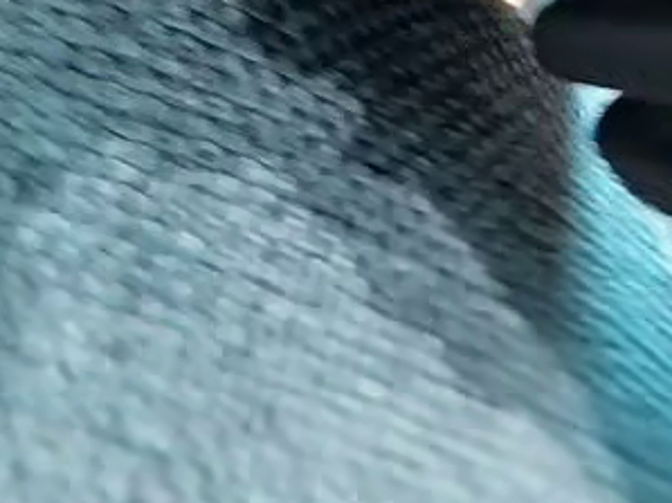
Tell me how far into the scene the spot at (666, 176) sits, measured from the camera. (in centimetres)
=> 8.0 centimetres
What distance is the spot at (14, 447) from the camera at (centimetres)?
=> 8.9 centimetres
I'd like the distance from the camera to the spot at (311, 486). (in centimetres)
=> 10.3 centimetres
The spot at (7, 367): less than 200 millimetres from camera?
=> Yep
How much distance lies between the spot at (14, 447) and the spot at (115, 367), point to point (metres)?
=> 0.015 metres
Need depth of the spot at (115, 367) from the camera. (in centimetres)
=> 9.9 centimetres
